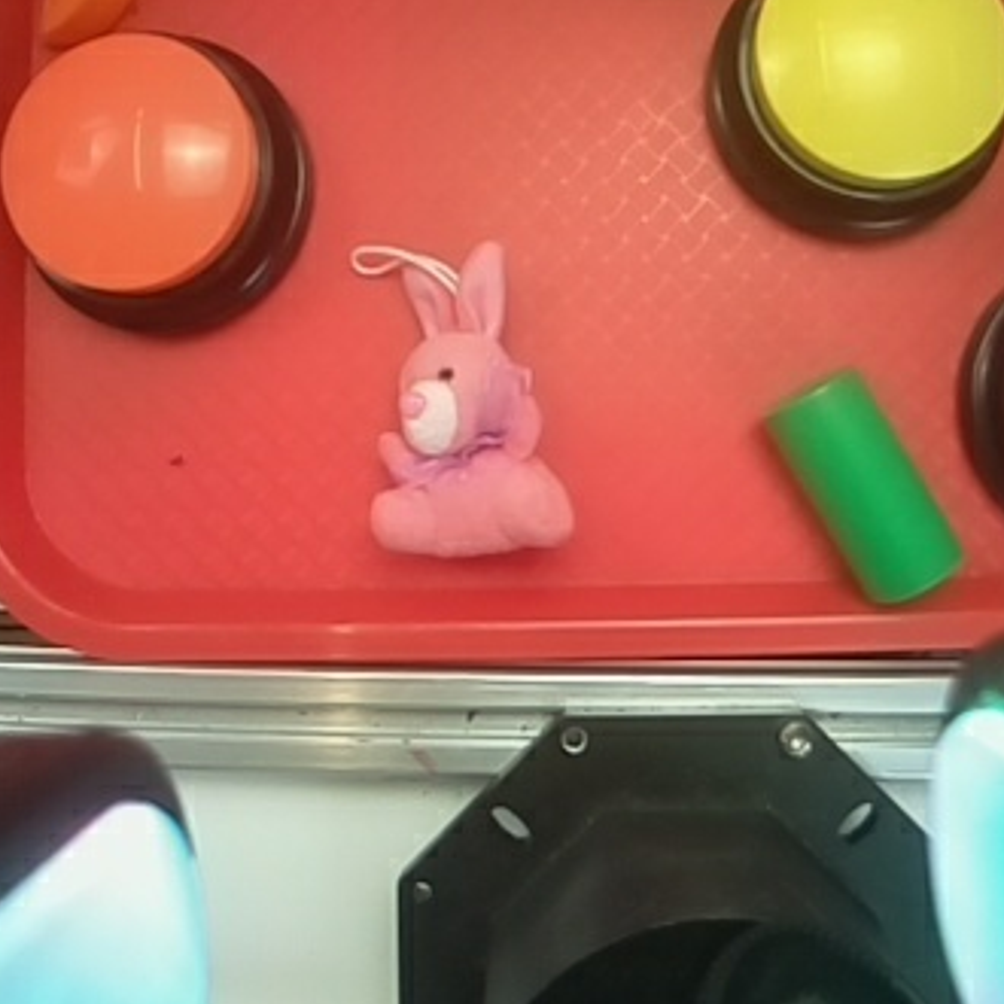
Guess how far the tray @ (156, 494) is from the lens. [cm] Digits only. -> 29.6
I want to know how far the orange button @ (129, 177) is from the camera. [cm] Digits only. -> 26.4
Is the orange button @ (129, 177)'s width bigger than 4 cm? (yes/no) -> Yes.
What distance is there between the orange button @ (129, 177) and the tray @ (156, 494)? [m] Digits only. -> 0.092
